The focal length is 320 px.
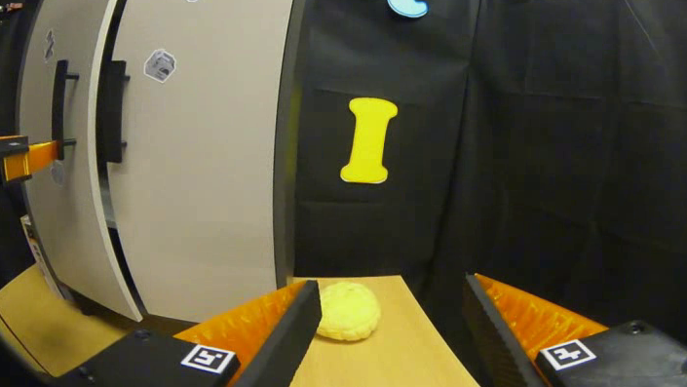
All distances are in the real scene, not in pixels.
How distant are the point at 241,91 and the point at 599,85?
2.785 feet

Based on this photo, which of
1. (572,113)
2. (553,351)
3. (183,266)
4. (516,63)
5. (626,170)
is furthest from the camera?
(516,63)

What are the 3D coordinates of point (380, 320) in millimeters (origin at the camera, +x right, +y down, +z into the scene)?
(80, 362, 718)

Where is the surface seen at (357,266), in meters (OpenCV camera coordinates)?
(0.046, 0.322, 1.174)

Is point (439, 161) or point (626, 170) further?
point (439, 161)

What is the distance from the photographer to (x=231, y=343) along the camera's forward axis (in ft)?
0.318

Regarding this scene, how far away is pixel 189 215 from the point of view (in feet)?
1.239

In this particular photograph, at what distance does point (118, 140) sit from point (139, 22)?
0.166 meters

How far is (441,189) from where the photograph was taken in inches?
46.05

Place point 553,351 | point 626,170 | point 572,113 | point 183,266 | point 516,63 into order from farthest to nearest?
point 516,63 → point 572,113 → point 626,170 → point 183,266 → point 553,351

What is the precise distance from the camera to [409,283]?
1.284 m

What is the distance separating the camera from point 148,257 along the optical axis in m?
0.377

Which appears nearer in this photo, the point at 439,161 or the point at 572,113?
the point at 572,113

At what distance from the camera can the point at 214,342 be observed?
0.096 metres

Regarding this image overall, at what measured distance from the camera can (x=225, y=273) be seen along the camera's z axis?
417mm

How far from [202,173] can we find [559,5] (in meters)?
1.077

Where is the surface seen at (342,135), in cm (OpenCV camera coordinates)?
(-0.5, -21.3, 98.8)

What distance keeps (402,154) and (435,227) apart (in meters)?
0.388

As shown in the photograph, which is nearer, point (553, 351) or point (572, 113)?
point (553, 351)

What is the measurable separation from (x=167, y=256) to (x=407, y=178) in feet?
2.904

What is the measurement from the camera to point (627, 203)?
0.534 m

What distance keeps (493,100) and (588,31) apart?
443 mm

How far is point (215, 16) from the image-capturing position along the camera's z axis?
29.9 centimetres
